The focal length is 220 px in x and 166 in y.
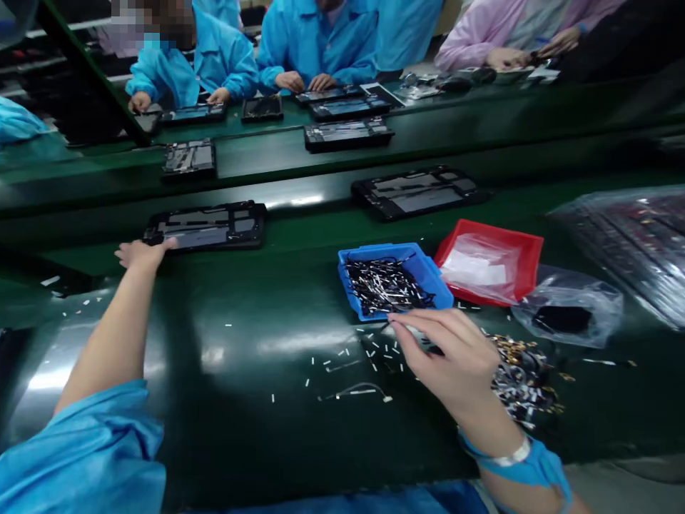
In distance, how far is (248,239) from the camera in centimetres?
39.9

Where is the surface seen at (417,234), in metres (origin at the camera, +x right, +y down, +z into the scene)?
(0.131, -0.056, 0.474)

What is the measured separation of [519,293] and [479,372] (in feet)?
0.645

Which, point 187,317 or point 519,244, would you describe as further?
point 519,244

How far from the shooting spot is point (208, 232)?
1.315ft

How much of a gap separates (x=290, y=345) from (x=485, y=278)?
1.043ft

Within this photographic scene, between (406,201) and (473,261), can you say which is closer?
(473,261)

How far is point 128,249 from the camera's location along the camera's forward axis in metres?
0.316

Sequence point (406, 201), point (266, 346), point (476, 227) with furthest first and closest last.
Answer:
point (406, 201) → point (476, 227) → point (266, 346)

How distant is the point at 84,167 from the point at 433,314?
113.4 cm

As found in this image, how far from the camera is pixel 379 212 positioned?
1.605 ft

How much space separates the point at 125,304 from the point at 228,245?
0.208 meters

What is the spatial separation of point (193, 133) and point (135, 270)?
891mm

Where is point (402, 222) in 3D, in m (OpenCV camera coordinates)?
(0.110, -0.090, 0.486)

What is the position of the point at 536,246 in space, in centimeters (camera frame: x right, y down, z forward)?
(25.7, -2.1, 39.9)

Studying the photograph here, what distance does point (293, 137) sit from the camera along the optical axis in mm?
707

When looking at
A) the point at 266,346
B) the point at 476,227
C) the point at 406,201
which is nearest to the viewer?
the point at 266,346

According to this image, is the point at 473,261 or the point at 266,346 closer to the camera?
the point at 266,346

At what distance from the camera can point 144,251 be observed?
0.990ft

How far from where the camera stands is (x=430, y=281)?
1.192ft

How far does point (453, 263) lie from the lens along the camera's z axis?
0.431 m

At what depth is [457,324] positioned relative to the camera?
238 mm

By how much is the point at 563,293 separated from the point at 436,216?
9.45 inches
